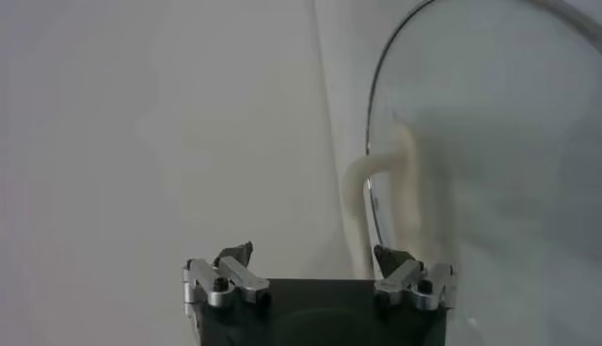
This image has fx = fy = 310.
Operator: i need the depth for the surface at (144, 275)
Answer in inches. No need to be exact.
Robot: Estimated at 22 inches.
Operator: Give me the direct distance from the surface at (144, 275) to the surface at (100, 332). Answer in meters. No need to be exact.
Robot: Roughly 0.15 meters.
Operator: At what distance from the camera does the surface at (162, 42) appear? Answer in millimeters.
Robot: Around 462 millimeters.
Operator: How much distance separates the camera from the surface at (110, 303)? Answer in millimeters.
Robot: 567 millimeters from the camera.
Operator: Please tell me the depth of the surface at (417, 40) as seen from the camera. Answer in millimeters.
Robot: Around 206 millimeters.
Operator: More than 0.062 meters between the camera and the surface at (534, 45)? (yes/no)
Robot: yes
